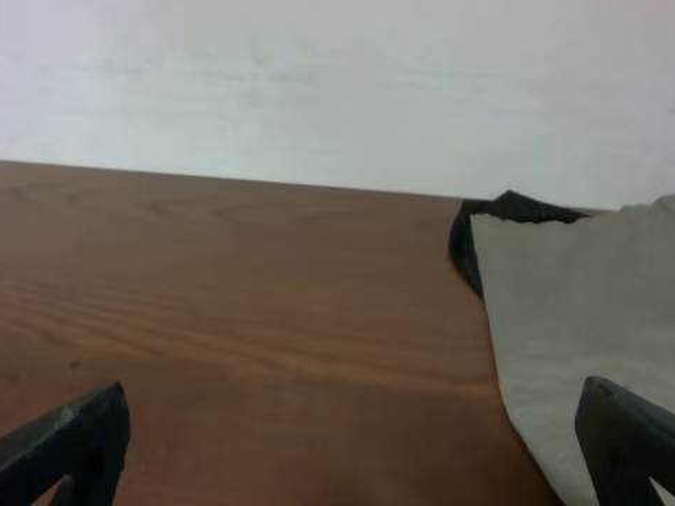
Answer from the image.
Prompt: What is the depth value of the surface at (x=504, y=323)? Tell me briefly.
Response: It's roughly 0.370 m from the lens.

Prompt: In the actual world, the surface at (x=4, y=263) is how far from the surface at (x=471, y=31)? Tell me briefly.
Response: Somewhere around 0.537 m.

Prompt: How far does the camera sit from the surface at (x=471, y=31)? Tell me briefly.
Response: It's roughly 0.494 m from the lens.

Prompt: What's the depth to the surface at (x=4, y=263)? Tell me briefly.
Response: 0.449 m from the camera.

